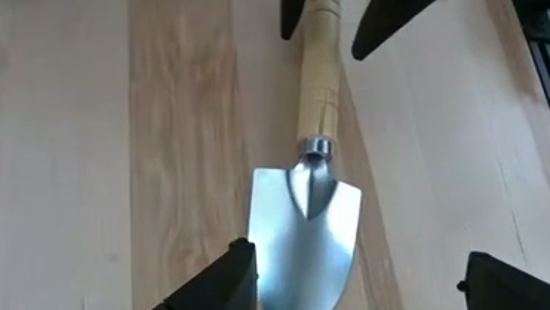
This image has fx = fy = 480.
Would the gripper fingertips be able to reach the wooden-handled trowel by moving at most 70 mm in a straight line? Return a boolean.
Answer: False
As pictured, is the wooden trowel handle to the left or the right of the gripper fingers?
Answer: Left
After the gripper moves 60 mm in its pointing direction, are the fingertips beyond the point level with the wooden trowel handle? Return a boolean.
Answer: False
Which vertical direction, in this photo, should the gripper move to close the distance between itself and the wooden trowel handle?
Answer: Up
